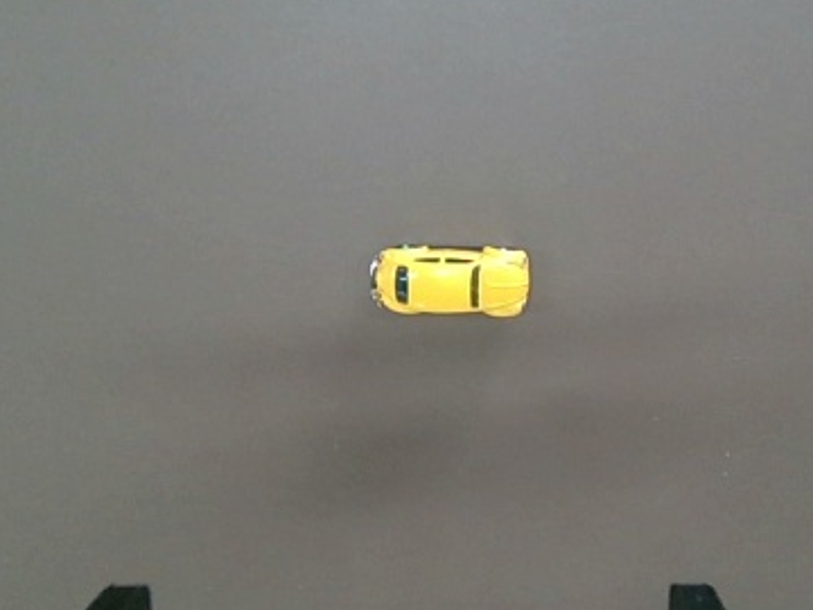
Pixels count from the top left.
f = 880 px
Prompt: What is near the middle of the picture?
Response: A yellow toy car

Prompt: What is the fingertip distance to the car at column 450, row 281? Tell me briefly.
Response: Estimated at 43.2 centimetres.

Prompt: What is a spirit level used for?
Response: It checks whether a surface is perfectly horizontal or vertical.

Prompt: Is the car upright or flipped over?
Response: The car is upright, with its roof facing the camera.

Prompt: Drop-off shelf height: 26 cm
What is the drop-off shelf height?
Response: 26 cm

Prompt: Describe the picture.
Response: A small yellow toy car sits alone on a plain grey-brown surface, with two dark gripper tips at the bottom edge.

